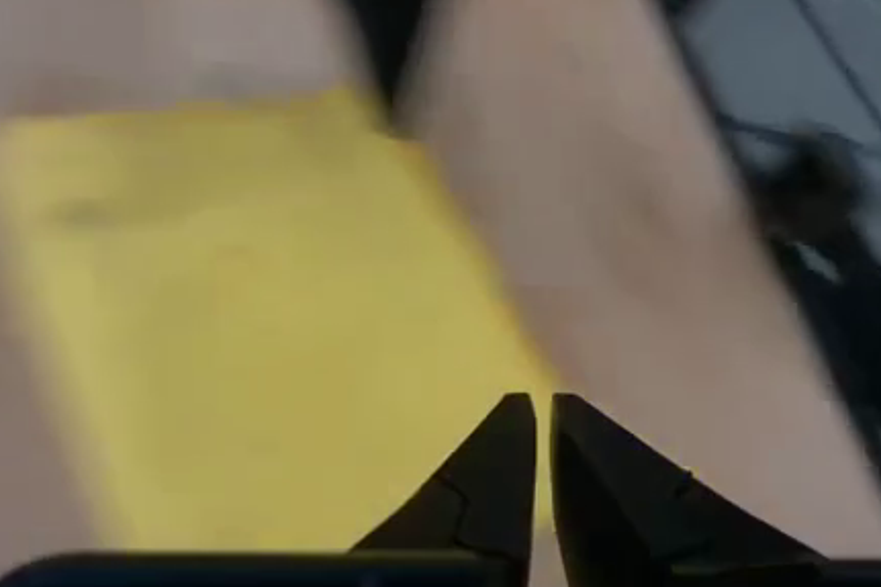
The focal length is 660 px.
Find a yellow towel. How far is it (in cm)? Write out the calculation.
Pixel: (279, 342)
Edges: (45, 386), (462, 224)
Size in pixels = sqrt((462 - 45)^2 + (386 - 224)^2) = 447 px
True size ≈ 16.0 cm
Distance = focal length * true size / size in pixels = 660 * 16.0 / 447 = 23.6 cm
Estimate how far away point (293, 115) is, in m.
0.285
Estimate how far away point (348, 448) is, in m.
0.216
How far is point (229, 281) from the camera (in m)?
0.234
